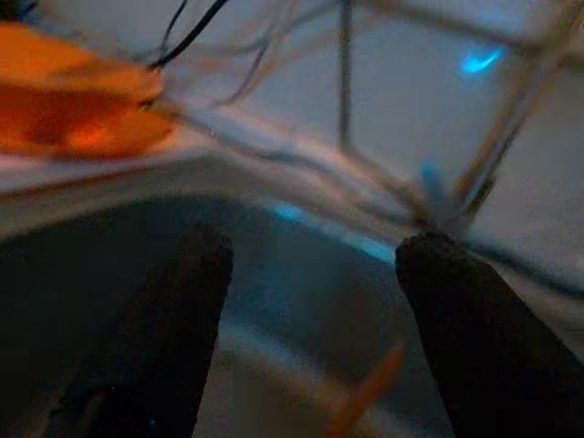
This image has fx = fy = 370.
Of the surface at (357, 255) and the surface at (64, 171), the one farther from the camera is the surface at (357, 255).
Of the surface at (318, 80) and the surface at (211, 248), the one farther from the camera is the surface at (318, 80).
Of the surface at (57, 197) and the surface at (117, 140), the one farther from the camera is the surface at (117, 140).
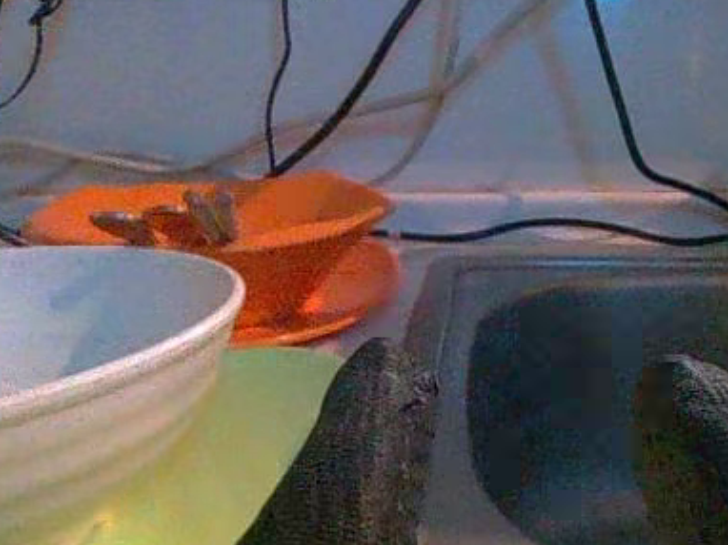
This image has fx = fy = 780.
Of the surface at (492, 147) and the surface at (235, 222), the one farther from the camera is the surface at (492, 147).
Of the surface at (563, 151) and the surface at (626, 121), the one farther from the camera is the surface at (563, 151).
Of the surface at (309, 124) and the surface at (225, 225), the one farther from the camera is the surface at (309, 124).
